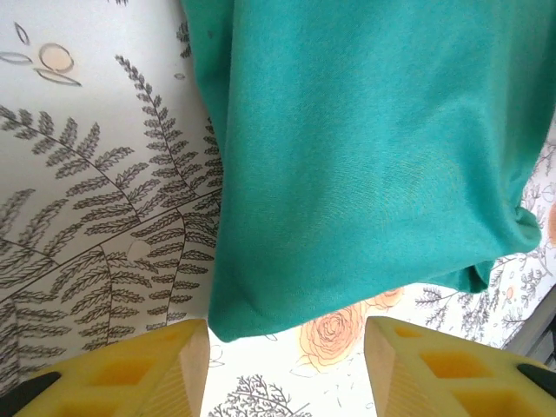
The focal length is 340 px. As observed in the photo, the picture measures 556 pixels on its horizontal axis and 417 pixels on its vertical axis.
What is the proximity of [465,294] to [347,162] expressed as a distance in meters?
0.163

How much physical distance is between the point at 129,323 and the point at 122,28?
90 mm

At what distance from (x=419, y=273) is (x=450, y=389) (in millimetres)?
88

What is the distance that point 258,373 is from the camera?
0.435 ft

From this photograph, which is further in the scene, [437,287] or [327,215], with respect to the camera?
[437,287]

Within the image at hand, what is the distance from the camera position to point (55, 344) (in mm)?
95

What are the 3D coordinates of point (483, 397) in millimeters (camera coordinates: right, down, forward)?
(35, 33, 58)

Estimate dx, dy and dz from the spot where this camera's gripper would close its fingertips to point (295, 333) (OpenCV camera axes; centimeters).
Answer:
(0.4, 1.8, 4.8)

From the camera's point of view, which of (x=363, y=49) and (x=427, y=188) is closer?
(x=363, y=49)

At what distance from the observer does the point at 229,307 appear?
4.21 inches

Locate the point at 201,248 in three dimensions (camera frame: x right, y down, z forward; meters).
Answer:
(-0.027, 0.013, 0.117)

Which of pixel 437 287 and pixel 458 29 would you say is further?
pixel 437 287

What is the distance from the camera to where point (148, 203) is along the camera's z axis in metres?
0.106

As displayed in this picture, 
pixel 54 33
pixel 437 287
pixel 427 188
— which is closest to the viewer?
pixel 54 33

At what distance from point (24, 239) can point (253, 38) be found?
81mm

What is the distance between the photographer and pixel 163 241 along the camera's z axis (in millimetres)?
110

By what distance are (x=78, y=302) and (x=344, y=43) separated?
0.349ft

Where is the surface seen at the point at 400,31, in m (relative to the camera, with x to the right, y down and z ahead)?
(0.036, -0.053, 0.099)

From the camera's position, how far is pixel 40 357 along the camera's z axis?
9.3 cm

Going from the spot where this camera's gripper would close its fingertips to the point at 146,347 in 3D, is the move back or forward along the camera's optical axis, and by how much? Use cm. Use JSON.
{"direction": "back", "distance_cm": 2.1}

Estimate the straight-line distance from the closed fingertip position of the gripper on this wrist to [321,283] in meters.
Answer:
0.024

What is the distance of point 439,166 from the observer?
12.4 centimetres

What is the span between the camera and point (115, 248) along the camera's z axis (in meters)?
0.102

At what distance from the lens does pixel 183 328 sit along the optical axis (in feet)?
0.270

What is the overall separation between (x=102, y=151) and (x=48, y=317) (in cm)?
4.9

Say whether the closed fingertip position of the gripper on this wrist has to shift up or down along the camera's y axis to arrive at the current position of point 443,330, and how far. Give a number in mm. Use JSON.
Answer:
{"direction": "down", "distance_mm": 39}

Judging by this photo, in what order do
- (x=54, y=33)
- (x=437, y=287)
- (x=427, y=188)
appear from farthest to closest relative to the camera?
1. (x=437, y=287)
2. (x=427, y=188)
3. (x=54, y=33)
